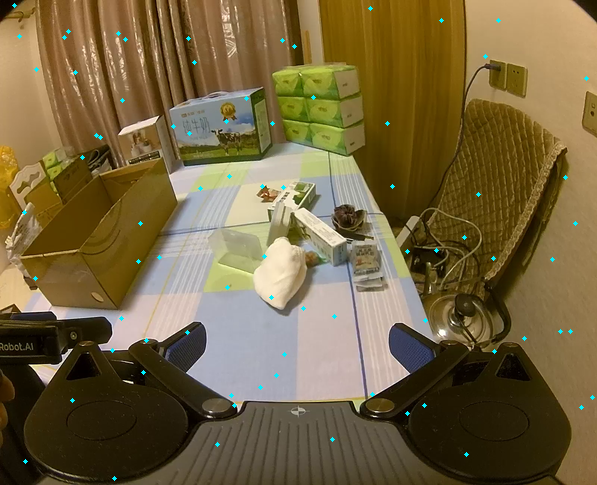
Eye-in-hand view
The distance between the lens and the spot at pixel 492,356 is 0.071 m.
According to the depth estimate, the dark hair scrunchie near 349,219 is 0.464 m from the camera.
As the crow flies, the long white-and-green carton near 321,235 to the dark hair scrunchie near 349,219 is 0.069 m.
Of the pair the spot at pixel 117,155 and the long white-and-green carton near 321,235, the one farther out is the spot at pixel 117,155.
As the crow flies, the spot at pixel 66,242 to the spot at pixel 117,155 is 1.420 m.
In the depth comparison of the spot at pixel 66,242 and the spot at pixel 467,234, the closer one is the spot at pixel 66,242.
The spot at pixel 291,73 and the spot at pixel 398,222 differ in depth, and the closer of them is the spot at pixel 291,73.
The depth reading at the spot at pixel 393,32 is 0.615 m.
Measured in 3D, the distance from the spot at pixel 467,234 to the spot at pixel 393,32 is 0.698 m.
